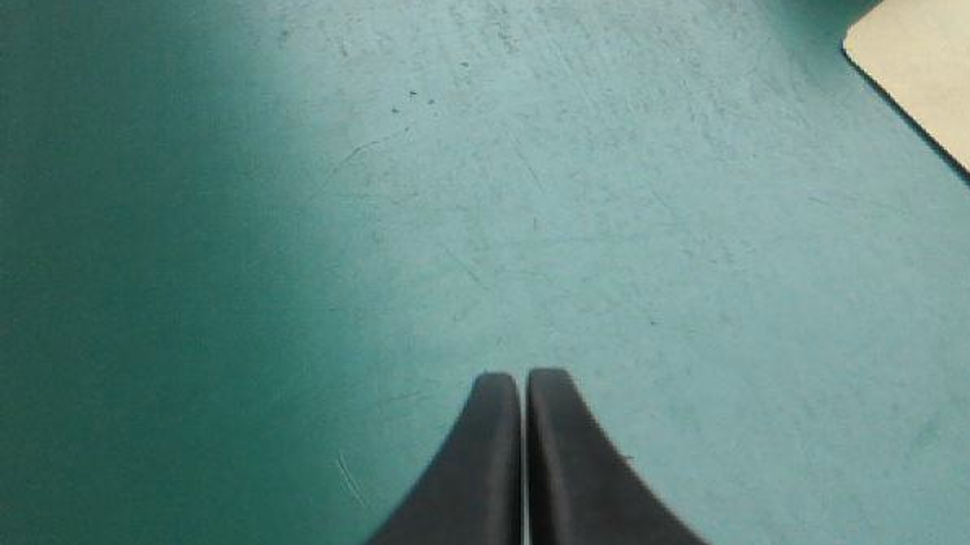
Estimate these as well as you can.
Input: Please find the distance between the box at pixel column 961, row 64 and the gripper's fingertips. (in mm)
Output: 340mm
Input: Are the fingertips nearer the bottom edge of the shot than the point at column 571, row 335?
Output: yes
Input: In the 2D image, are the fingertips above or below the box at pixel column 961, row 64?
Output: below
